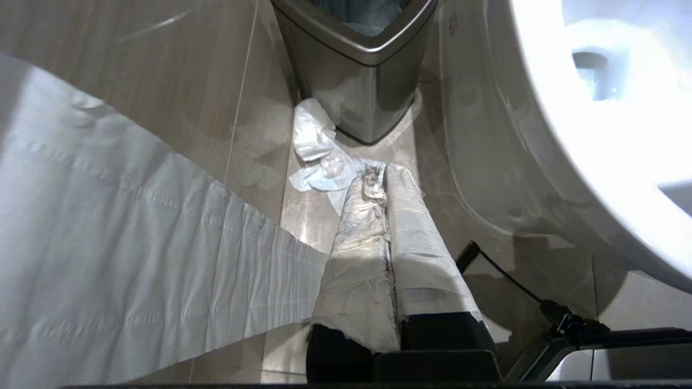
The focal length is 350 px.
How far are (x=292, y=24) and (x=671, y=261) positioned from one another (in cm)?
50.1

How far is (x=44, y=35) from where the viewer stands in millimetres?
191

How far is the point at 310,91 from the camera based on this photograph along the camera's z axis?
2.275 ft

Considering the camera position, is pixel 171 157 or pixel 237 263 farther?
pixel 237 263

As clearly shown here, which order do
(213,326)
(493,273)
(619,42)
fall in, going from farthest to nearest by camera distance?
(493,273), (619,42), (213,326)

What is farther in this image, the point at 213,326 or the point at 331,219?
the point at 331,219

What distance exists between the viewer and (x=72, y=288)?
11.0 cm

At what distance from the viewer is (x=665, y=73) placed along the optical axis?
1.517ft

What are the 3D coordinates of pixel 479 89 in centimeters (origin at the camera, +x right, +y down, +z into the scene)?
(20.7, -17.0, 56.7)

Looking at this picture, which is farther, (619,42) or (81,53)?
(619,42)

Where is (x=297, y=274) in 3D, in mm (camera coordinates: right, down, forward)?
(-61, 92, 428)

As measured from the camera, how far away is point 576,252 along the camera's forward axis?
67.3 cm

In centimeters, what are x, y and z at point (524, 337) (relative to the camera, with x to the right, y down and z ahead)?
(31.3, 25.0, 63.8)

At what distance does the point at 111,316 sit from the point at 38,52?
6.08 inches

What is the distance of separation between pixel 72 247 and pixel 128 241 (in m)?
0.03

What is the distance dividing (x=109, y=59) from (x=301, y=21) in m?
0.31

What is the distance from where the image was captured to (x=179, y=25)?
1.038 feet

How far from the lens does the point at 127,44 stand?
0.829 feet

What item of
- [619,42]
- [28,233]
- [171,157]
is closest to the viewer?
[28,233]

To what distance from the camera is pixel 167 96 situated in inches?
12.01

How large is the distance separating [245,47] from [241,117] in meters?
0.09

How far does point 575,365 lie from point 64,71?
521 mm

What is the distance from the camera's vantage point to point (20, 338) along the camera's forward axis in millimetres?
96
